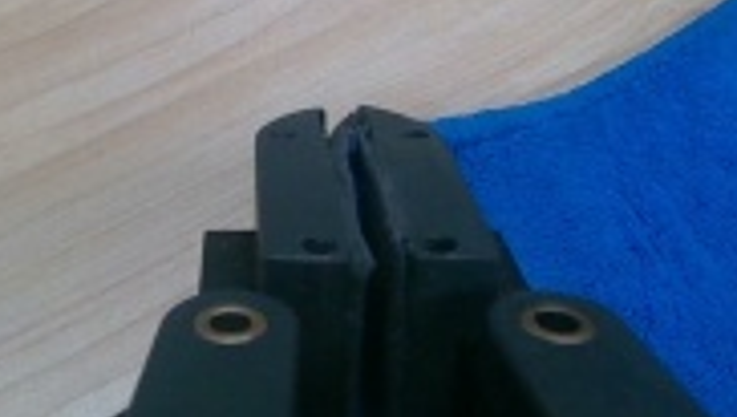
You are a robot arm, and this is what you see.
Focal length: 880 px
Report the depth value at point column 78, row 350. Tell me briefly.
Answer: That's 18.0 centimetres.
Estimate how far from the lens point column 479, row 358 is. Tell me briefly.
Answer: Somewhere near 7.9 centimetres.
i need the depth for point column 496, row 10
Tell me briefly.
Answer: Looks like 24.2 centimetres.
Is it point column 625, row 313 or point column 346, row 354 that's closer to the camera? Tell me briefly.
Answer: Point column 346, row 354 is nearer.
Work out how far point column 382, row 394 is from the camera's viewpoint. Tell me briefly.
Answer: Depth: 8.7 centimetres.
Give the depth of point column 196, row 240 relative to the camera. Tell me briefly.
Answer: That's 19.6 centimetres.
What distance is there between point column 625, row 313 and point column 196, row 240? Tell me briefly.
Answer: Approximately 9.6 centimetres.
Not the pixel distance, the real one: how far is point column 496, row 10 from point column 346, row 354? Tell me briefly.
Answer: About 17.6 centimetres apart.
